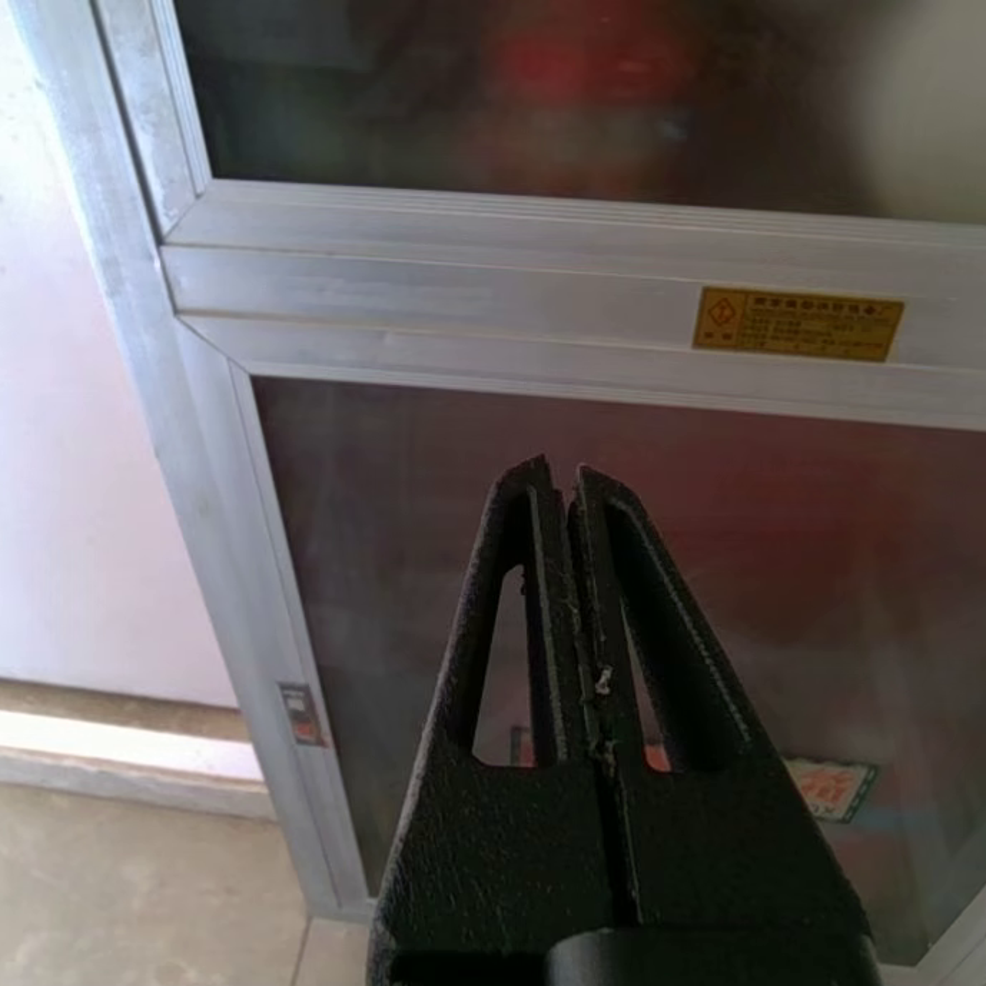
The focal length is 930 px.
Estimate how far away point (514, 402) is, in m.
0.46
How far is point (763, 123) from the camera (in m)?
0.35
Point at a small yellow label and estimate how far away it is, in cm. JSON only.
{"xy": [750, 319], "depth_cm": 40.6}
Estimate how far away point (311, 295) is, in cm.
43.9
